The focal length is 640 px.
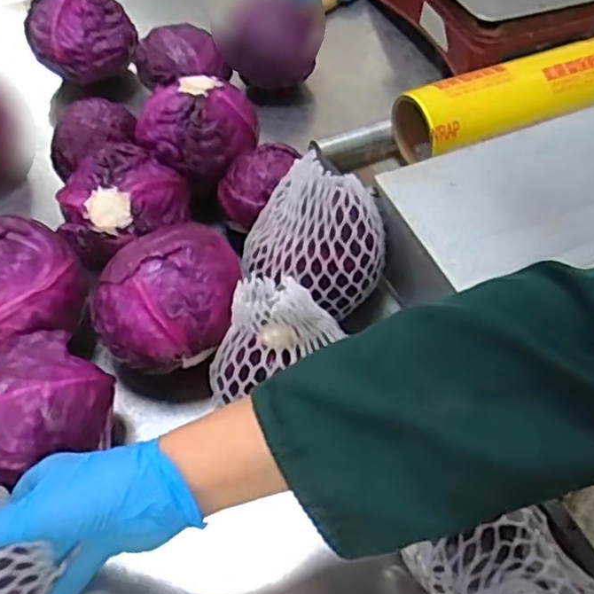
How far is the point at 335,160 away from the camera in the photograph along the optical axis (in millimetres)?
760

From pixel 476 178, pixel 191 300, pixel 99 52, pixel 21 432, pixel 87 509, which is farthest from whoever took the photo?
pixel 99 52

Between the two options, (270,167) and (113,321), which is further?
(270,167)

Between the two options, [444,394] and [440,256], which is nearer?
[444,394]

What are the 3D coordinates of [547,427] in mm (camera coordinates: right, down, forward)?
(122, 64, 315)

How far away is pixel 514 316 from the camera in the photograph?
0.328 meters

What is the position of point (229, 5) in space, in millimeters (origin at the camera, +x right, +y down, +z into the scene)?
(-113, -482, 1041)

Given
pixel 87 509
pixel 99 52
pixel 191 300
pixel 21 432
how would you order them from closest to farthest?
pixel 87 509, pixel 21 432, pixel 191 300, pixel 99 52

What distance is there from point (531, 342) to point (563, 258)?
11.05 inches

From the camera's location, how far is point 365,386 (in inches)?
13.71

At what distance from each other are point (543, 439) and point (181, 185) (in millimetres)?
435

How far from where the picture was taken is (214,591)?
0.599 metres

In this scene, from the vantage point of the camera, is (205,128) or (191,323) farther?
(205,128)

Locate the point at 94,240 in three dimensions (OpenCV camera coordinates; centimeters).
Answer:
(-19.0, -5.3, 60.8)

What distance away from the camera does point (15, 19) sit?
0.944m

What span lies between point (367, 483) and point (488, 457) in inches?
2.49

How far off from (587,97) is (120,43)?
0.575 m

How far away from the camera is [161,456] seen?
1.228 ft

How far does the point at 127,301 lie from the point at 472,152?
1.183ft

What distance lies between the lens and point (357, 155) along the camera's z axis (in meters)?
0.761

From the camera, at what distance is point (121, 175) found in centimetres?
60.6

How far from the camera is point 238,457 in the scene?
37.3 centimetres

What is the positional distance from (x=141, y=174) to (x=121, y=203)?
38 millimetres
